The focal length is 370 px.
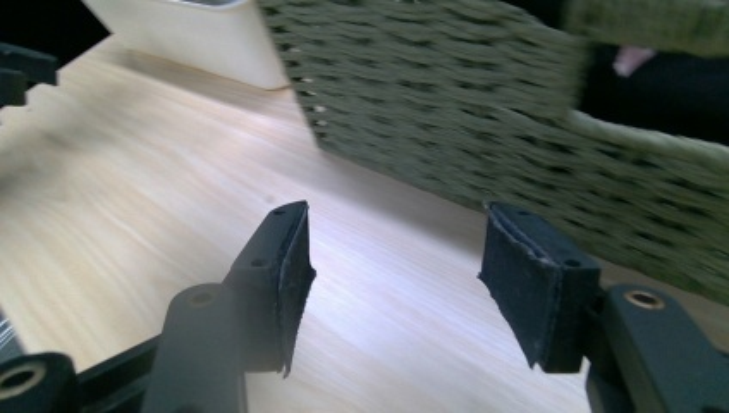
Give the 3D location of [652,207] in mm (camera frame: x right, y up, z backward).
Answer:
(104, 0, -132)

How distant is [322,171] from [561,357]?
18.8cm

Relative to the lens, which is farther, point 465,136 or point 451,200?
point 451,200

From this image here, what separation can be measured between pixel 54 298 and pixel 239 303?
0.778ft

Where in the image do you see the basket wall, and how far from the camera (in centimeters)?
[480,110], 14.9 centimeters

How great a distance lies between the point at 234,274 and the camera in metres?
0.071

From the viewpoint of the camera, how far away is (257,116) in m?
0.294

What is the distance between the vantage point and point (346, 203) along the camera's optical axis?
22.3 cm

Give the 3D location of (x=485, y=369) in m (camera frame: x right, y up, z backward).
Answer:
(0.051, -0.068, -0.154)

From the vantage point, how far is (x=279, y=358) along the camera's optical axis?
7.6 cm

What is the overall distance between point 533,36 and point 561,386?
12.8 centimetres

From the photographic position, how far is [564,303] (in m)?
0.071

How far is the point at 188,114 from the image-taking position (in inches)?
12.56

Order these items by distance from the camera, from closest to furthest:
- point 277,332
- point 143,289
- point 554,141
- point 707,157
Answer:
point 277,332, point 707,157, point 554,141, point 143,289

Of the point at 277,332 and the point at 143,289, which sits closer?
the point at 277,332

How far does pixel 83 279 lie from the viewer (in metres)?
0.235

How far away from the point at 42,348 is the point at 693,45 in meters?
0.314

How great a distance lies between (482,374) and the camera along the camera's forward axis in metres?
0.154
